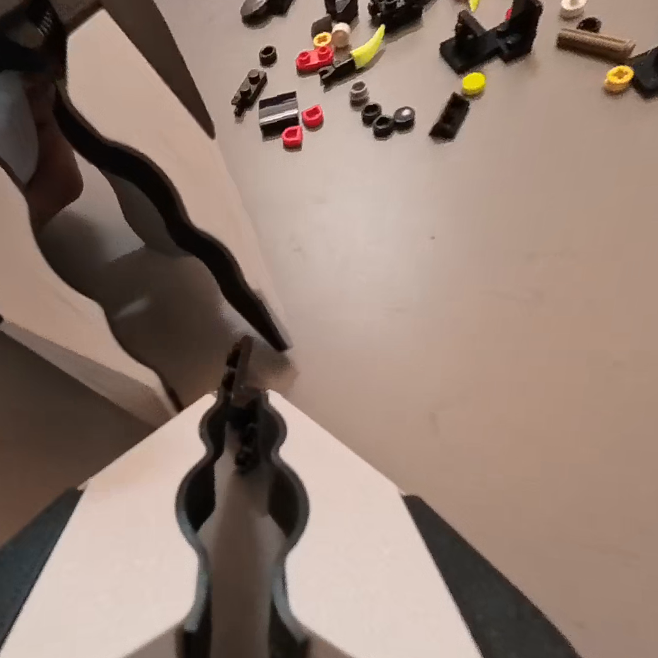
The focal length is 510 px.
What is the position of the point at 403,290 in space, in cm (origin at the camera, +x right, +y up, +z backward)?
(2.3, 0.9, -18.7)

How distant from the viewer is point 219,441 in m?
0.117

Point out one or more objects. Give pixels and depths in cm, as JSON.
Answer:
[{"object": "grey table", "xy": [558, 358], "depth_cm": 16.8}]

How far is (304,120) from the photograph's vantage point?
0.230m

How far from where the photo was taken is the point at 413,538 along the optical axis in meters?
0.082

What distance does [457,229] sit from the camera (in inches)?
7.76

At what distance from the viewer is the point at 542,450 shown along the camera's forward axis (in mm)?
154

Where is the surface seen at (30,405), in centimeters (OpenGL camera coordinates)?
(-11.6, -3.0, -17.9)

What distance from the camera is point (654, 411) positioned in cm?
15.7

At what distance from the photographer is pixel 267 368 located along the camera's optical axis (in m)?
0.177

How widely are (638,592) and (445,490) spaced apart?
0.170 ft

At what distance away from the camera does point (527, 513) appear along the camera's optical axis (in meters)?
0.145
